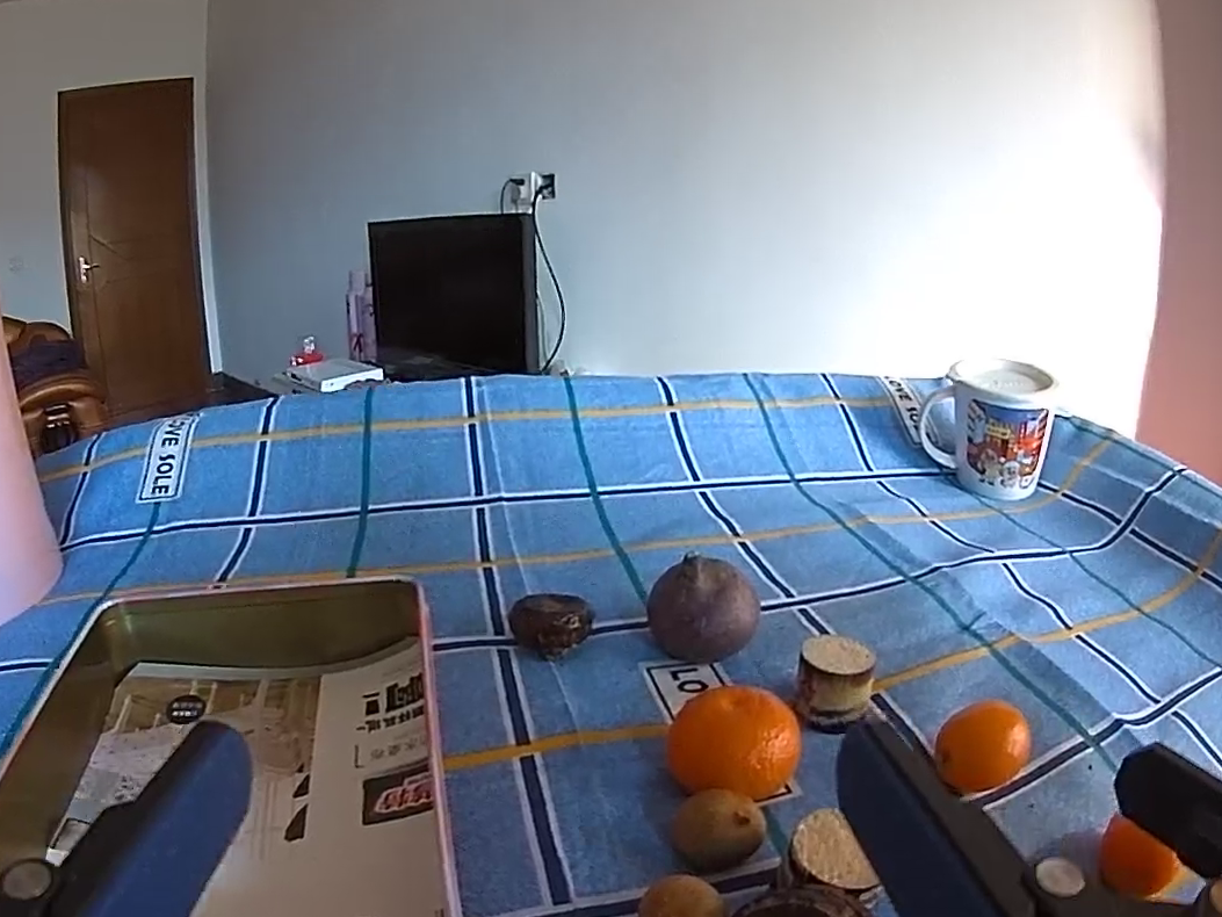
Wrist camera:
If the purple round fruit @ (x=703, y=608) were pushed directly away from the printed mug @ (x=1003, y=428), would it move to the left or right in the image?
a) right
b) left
b) left

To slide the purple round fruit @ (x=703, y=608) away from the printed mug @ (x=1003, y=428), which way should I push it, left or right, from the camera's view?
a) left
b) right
a) left

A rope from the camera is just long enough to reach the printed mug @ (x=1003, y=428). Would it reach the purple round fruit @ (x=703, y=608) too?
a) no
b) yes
b) yes

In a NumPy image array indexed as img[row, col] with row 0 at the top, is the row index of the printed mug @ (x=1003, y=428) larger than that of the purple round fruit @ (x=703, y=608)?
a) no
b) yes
a) no

